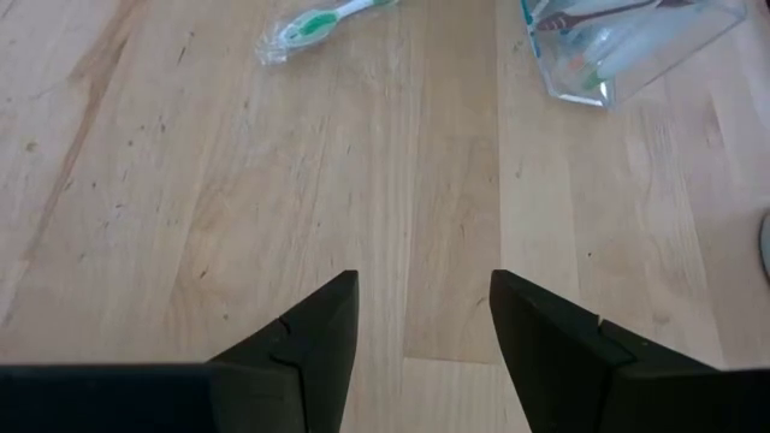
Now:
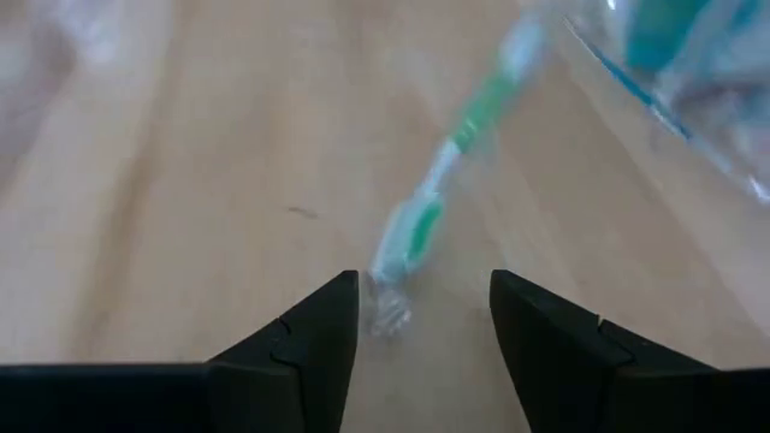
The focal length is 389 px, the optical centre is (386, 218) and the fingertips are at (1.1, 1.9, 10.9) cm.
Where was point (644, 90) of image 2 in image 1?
[531, 9]
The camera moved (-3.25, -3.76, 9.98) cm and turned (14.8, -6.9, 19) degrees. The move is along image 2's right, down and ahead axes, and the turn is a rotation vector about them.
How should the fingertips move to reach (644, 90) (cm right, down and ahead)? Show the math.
In image 1: (531, 9)
Lens distortion: small
Corrected for the turn = (531, 9) rotated by (-14.8, 6.9, -19) degrees = (510, 79)
Disparity in x = 510 - 644 = -134 px
Pixels from centre = 510 - 386 = 124 px
Depth = (focal length * move right - pixels from centre * move ahead) / disparity = (389 * (-3.25) - 124 * 9.98) / (-134) = (-1264.25 - 1237.52) / (-134) = -2501.77 / (-134) = 18.7 cm
Right of the camera = (x - centre x) * depth / focal length = (644 - 386) * 18.7 / 389 = 12.4 cm
Down from the camera = (y - centre y) * depth / focal length = (90 - 218) * 18.7 / 389 = -6.2 cm
From the fingertips = (right, down, depth) - fingertips = (12.4, -6.2, 18.7) - (1.1, 1.9, 10.9) = (11.3, -8.1, 7.8) cm
Between the fingers? no
